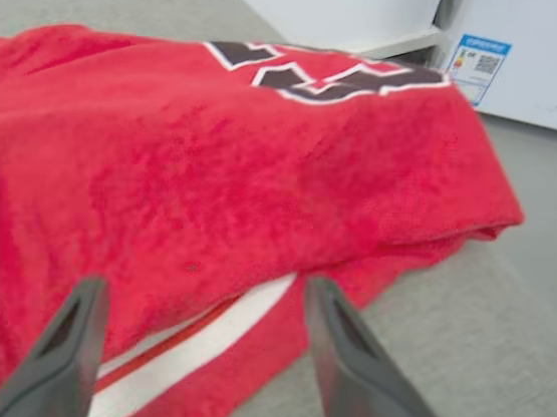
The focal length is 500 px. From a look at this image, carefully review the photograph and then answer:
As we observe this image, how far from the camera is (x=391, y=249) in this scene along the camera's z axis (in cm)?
19.6

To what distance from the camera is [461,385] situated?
0.166 m

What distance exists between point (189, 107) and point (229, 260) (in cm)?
5.5

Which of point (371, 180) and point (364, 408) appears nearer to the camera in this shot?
point (364, 408)

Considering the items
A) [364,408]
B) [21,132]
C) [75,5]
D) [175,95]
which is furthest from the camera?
[75,5]

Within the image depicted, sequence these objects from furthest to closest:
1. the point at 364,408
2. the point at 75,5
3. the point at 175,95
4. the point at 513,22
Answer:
the point at 513,22
the point at 75,5
the point at 175,95
the point at 364,408

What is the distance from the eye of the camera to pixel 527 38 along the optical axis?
78.1cm

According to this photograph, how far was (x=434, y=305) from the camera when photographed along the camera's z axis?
189 millimetres

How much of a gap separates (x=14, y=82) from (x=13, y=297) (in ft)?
0.335

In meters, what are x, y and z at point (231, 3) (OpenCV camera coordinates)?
(-0.035, -0.145, 0.363)

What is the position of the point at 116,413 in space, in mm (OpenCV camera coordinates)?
(-46, 59, 131)

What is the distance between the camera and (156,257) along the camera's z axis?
0.149m

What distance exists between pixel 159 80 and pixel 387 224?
104 mm

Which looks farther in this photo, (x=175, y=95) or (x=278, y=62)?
(x=278, y=62)

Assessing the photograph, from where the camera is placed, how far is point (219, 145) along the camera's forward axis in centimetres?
16.7

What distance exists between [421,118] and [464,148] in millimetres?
22

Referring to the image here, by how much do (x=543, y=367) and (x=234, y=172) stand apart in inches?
4.91

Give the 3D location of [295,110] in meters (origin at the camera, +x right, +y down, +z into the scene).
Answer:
(0.005, -0.034, 0.181)

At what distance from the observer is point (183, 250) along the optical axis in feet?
0.501

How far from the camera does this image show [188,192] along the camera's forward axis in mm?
160

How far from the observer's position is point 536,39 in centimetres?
77.8

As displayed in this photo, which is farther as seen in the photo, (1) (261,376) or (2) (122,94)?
(2) (122,94)

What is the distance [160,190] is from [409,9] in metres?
0.846
